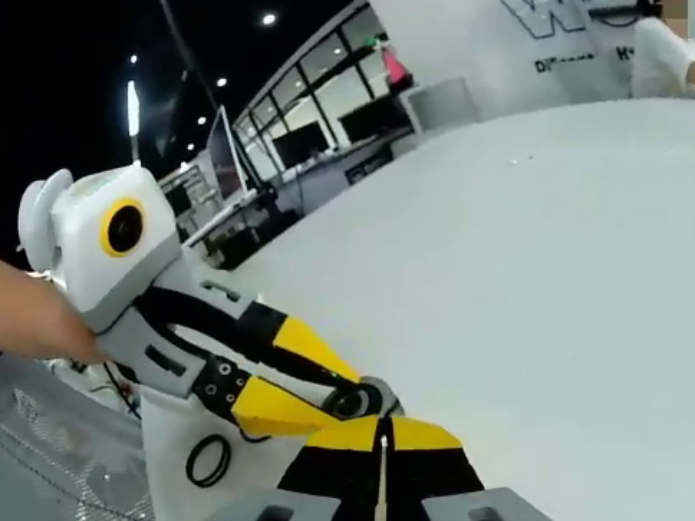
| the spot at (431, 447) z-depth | 0.077 metres |
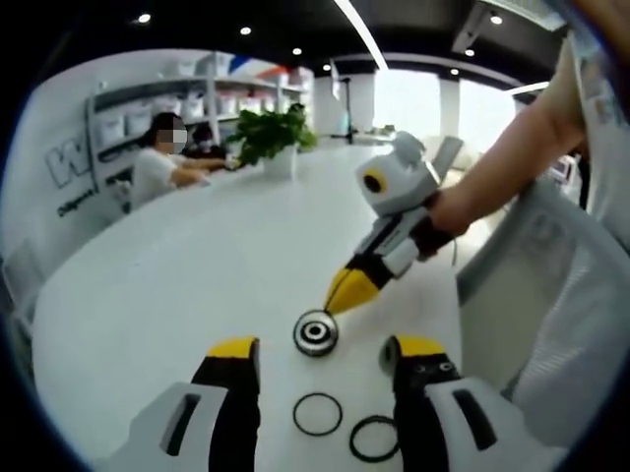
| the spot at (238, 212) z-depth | 0.527 metres |
